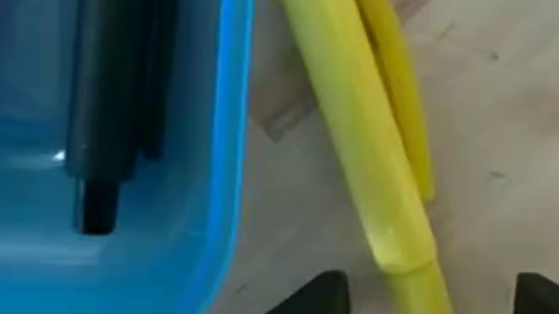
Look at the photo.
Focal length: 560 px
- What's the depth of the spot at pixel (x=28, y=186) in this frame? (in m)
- about 0.103m
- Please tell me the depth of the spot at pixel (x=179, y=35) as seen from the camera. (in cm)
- about 9.7cm
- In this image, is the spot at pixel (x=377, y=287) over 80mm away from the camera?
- yep
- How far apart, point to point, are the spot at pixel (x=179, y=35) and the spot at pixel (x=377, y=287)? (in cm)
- about 6.0cm
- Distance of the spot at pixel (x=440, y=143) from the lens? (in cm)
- about 10.8cm
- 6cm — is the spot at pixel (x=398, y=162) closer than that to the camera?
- nope
